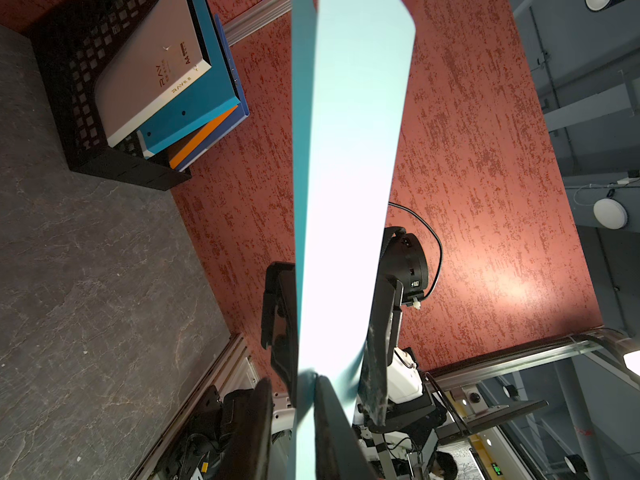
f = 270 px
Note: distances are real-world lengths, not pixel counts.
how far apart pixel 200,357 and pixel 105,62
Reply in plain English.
Just about 587 millimeters.

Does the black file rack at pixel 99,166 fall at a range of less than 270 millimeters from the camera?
No

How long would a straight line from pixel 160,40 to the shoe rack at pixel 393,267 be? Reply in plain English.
I don't see any shoe rack in this image.

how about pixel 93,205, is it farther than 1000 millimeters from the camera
No

